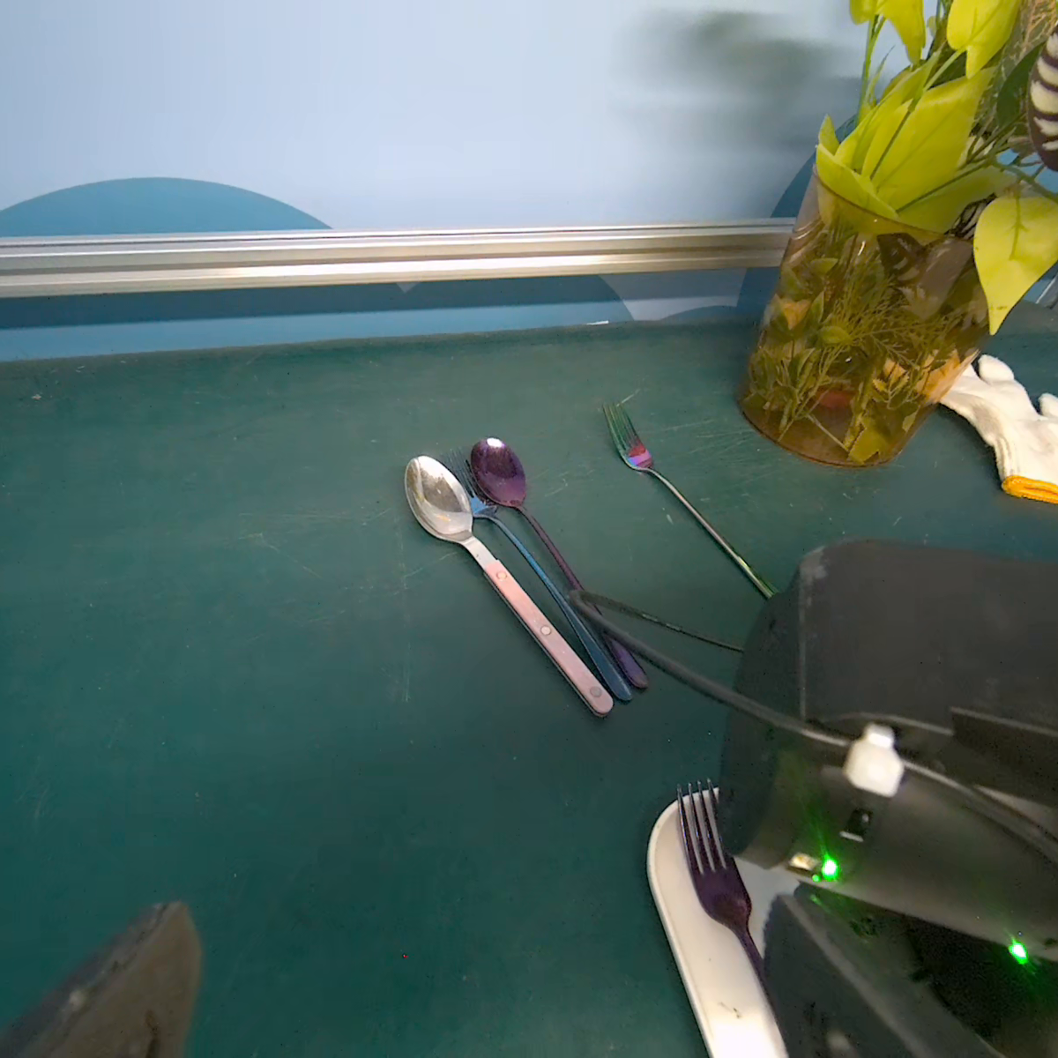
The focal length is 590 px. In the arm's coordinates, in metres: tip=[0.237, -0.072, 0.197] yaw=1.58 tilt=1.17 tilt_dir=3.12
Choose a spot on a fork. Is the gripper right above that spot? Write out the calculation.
Fork: at (629, 446)
Spot straight below the gripper: (451, 1022)
Gap right in the image ≈ 0.130 m
Gap up in the image ≈ 0.342 m
Image right, in the arm's axes = (cos(yaw), sin(yaw)) = (cos(1.58), sin(1.58)) = (-0.009, 1.000)
Image up, in the arm's axes = (-sin(yaw), cos(yaw)) = (-1.000, -0.009)
Move = gap right * image right + gap up * image up = 0.130 * (-0.009, 1.000) + 0.342 * (-1.000, -0.009) = (-0.343, 0.127) m
New position = tip + move = (0.237, -0.072) + (-0.343, 0.127) = (-0.106, 0.055) m
Distance to move = sqrt((-0.343)^2 + 0.127^2) = 0.366 m
Lined up (within 0.02 m)? 0.366 >= 0.02, so no
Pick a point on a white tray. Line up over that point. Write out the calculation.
White tray: at (730, 1004)
Spot straight below the gripper: (451, 1022)
Gap right in the image ≈ 0.117 m
Gap up in the image ≈ 0.005 m
Image right, in the arm's axes = (cos(yaw), sin(yaw)) = (cos(1.58), sin(1.58)) = (-0.009, 1.000)
Image up, in the arm's axes = (-sin(yaw), cos(yaw)) = (-1.000, -0.009)
Move = gap right * image right + gap up * image up = 0.117 * (-0.009, 1.000) + 0.005 * (-1.000, -0.009) = (-0.006, 0.117) m
New position = tip + move = (0.237, -0.072) + (-0.006, 0.117) = (0.231, 0.045) m
Distance to move = sqrt((-0.006)^2 + 0.117^2) = 0.117 m
Lined up to begin with (within 0.02 m)? 0.117 >= 0.02, so no
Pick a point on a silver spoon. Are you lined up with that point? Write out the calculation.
Silver spoon: at (435, 494)
Spot straight below the gripper: (451, 1022)
Gap right in the image ≈ -0.019 m
Gap up in the image ≈ 0.264 m
Image right, in the arm's axes = (cos(yaw), sin(yaw)) = (cos(1.58), sin(1.58)) = (-0.009, 1.000)
Image up, in the arm's axes = (-sin(yaw), cos(yaw)) = (-1.000, -0.009)
Move = gap right * image right + gap up * image up = -0.019 * (-0.009, 1.000) + 0.264 * (-1.000, -0.009) = (-0.264, -0.021) m
New position = tip + move = (0.237, -0.072) + (-0.264, -0.021) = (-0.027, -0.093) m
Distance to move = sqrt((-0.264)^2 + (-0.021)^2) = 0.265 m
Lined up (within 0.02 m)? 0.265 >= 0.02, so no
